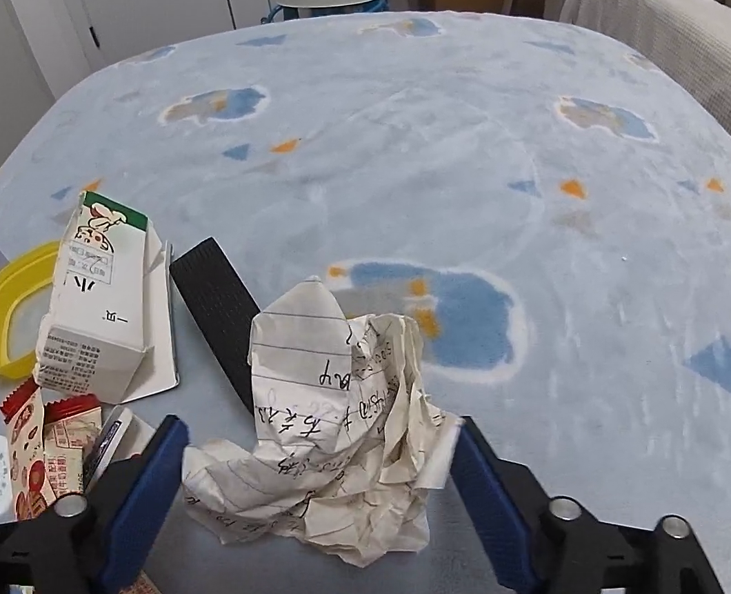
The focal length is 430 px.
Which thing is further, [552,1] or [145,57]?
[552,1]

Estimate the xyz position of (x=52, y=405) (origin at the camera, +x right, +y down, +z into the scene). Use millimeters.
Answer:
(-115, 40, 122)

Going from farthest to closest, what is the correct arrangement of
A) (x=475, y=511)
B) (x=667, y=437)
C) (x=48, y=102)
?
(x=48, y=102)
(x=667, y=437)
(x=475, y=511)

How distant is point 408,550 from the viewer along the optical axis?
0.111m

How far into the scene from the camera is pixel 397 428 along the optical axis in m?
0.103

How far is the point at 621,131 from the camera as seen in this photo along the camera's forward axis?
250 mm

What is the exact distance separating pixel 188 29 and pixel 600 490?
6.250 ft

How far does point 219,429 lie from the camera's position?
136 mm

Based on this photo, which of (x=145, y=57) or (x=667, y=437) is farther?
(x=145, y=57)

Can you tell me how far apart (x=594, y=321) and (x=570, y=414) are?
44mm

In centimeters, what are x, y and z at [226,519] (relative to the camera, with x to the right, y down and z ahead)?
(-3.7, 6.1, 10.0)

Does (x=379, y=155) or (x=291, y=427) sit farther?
(x=379, y=155)

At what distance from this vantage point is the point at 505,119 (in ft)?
0.823

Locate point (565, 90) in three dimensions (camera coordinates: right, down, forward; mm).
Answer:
(164, -165, 284)

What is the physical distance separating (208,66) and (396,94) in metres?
0.197

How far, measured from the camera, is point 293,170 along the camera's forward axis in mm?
222

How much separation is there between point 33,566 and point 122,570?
18 mm

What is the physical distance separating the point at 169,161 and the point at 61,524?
236 millimetres

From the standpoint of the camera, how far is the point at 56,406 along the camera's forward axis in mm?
123

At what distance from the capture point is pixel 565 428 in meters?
0.133

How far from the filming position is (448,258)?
0.590ft

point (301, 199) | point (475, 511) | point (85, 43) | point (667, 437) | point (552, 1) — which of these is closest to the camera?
point (475, 511)

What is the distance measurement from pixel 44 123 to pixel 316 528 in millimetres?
466
